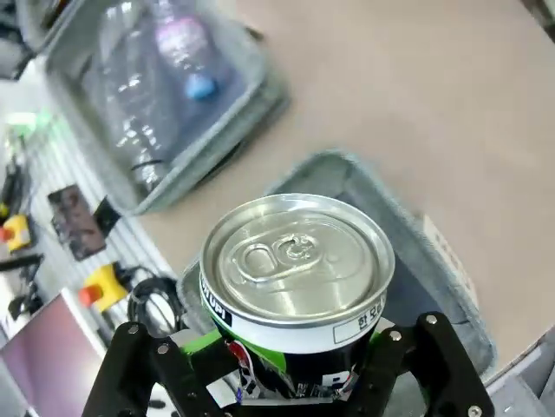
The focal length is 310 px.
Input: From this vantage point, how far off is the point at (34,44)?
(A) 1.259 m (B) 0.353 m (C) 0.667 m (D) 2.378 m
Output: B
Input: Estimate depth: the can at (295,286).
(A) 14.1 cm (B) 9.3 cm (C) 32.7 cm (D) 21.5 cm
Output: B
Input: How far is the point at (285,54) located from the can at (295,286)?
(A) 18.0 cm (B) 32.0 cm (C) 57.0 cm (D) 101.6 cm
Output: B
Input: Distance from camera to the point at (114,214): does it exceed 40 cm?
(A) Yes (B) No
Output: A
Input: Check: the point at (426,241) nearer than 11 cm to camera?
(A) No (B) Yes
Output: A
